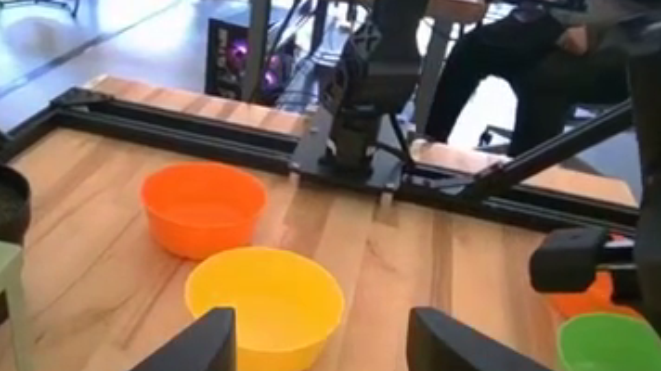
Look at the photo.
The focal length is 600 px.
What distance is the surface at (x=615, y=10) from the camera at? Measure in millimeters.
I'd estimate 356 mm.
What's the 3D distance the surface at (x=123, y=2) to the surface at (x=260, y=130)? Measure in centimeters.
approx 428.4 cm
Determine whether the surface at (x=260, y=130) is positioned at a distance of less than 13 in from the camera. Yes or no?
No.
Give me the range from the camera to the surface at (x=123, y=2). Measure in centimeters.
Close to 456.4 cm.
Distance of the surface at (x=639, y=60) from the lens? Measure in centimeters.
Estimated at 33.7 cm.
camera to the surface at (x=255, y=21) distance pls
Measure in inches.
83.5 in, roughly.
